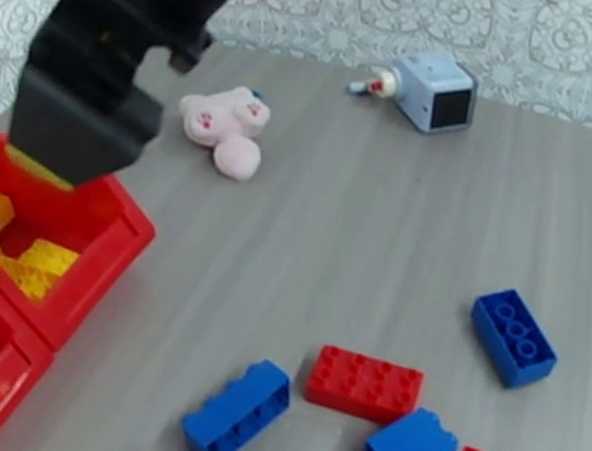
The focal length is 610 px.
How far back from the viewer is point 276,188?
0.50m

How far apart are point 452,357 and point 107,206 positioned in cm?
25.4

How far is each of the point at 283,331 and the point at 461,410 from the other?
12.5 centimetres

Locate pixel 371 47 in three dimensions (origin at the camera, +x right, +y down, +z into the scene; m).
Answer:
(0.095, -0.220, 0.718)

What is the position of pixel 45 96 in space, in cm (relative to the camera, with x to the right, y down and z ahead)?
(-9.2, -4.8, 20.3)

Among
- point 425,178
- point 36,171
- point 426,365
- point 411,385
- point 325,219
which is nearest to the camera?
point 36,171

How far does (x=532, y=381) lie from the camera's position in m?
0.35

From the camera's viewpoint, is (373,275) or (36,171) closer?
(36,171)

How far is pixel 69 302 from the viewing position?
348 millimetres

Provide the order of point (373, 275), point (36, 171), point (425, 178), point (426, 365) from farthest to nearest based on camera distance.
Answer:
1. point (425, 178)
2. point (373, 275)
3. point (426, 365)
4. point (36, 171)

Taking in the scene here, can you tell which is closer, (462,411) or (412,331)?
(462,411)

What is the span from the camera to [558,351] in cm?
37.2

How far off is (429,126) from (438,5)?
0.638ft

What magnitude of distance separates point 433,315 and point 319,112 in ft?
0.88

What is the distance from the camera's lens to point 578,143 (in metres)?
0.57

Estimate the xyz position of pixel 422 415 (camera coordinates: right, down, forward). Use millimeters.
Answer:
(68, 101, 304)

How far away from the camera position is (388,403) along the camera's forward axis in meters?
0.32

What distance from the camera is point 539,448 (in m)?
0.32

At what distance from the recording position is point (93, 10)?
0.20 metres

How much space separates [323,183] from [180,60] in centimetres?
28.3

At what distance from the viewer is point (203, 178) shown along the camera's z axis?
507 millimetres

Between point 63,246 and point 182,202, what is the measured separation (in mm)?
103

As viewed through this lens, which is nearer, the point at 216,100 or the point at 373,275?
the point at 373,275
